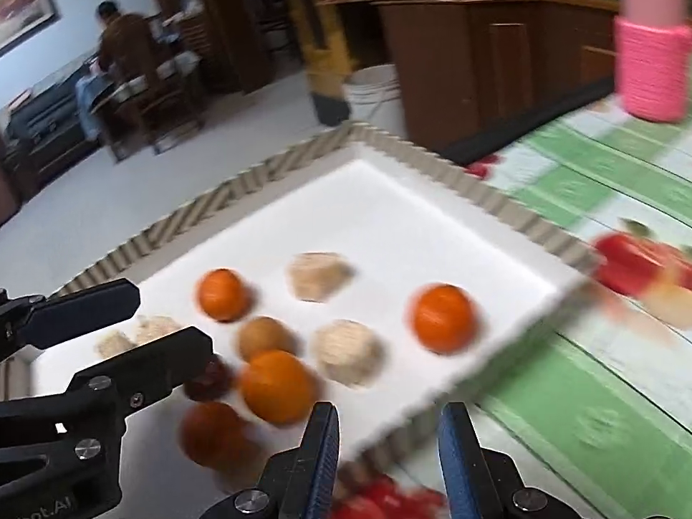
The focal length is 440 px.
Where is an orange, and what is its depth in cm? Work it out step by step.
Pixel: (443, 317)
Edge pixels: (425, 289), (461, 349)
Apparent size = sqrt((461 - 425)^2 + (349 - 289)^2) = 70 px
True size: about 3.3 cm
Depth = focal length * true size / apparent size = 440 * 3.3 / 70 = 20.7 cm
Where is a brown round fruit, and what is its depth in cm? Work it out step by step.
Pixel: (260, 334)
Edge pixels: (236, 342), (290, 332)
Apparent size = sqrt((290 - 236)^2 + (342 - 332)^2) = 55 px
True size: about 2.8 cm
Depth = focal length * true size / apparent size = 440 * 2.8 / 55 = 22.4 cm
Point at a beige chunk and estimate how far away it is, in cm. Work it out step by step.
Pixel: (347, 350)
Edge pixels: (313, 341), (380, 363)
Apparent size = sqrt((380 - 313)^2 + (363 - 341)^2) = 71 px
True size: about 3.4 cm
Depth = focal length * true size / apparent size = 440 * 3.4 / 71 = 21.1 cm
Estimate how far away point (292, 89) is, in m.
2.988
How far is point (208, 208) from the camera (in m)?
0.294
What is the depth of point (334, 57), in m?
1.893
